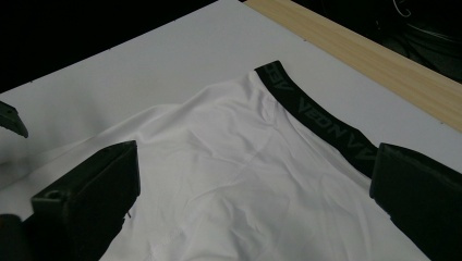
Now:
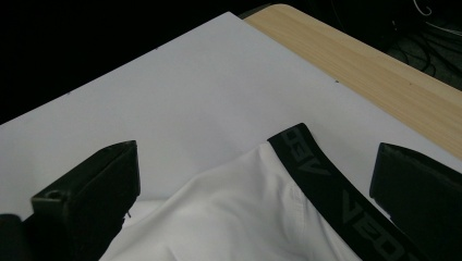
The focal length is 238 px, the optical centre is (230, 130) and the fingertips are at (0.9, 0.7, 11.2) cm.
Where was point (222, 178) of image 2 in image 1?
[224, 90]
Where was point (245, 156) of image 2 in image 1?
[239, 77]
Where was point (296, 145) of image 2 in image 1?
[273, 73]
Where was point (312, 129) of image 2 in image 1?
[284, 65]
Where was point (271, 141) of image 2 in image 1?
[257, 70]
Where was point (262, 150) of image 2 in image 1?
[250, 75]
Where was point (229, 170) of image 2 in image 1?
[228, 84]
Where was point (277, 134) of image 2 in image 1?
[261, 66]
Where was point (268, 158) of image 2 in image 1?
[254, 79]
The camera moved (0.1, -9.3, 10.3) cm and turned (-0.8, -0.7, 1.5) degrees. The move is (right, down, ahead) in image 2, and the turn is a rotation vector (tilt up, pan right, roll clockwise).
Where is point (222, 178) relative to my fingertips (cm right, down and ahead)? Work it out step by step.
Match in image 1: (224, 90)
Lens distortion: small
Corrected for the turn = (224, 90) rotated by (0.8, 0.7, -1.5) degrees = (226, 87)
Parallax in y = 87 - 178 = -91 px
Pixels from centre = 87 - 130 = -43 px
Depth = (focal length * move down - pixels from centre * move ahead) / parallax = (238 * (-9.3) - (-43) * 10.3) / (-91) = (-2213.4 - (-442.9)) / (-91) = -1770.5 / (-91) = 19.5 cm
Right of the camera = (x - centre x) * depth / focal length = (222 - 230) * 19.5 / 238 = -0.7 cm
Down from the camera = (y - centre y) * depth / focal length = (178 - 130) * 19.5 / 238 = 3.9 cm
From the fingertips = (right, down, depth) - fingertips = (-0.7, 3.9, 19.5) - (0.9, 0.7, 11.2) = (-1.6, 3.2, 8.3) cm
Between the fingers? no
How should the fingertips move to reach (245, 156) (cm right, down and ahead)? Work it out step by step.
Match in image 1: (239, 77)
Lens distortion: small
Corrected for the turn = (239, 77) rotated by (0.8, 0.7, -1.5) degrees = (241, 73)
Parallax in y = 73 - 156 = -83 px
Pixels from centre = 73 - 130 = -57 px
Depth = (focal length * move down - pixels from centre * move ahead) / parallax = (238 * (-9.3) - (-57) * 10.3) / (-83) = (-2213.4 - (-587.1)) / (-83) = -1626.3 / (-83) = 19.6 cm
Right of the camera = (x - centre x) * depth / focal length = (245 - 230) * 19.6 / 238 = 1.2 cm
Down from the camera = (y - centre y) * depth / focal length = (156 - 130) * 19.6 / 238 = 2.1 cm
From the fingertips = (right, down, depth) - fingertips = (1.2, 2.1, 19.6) - (0.9, 0.7, 11.2) = (0.3, 1.4, 8.4) cm
Between the fingers? no
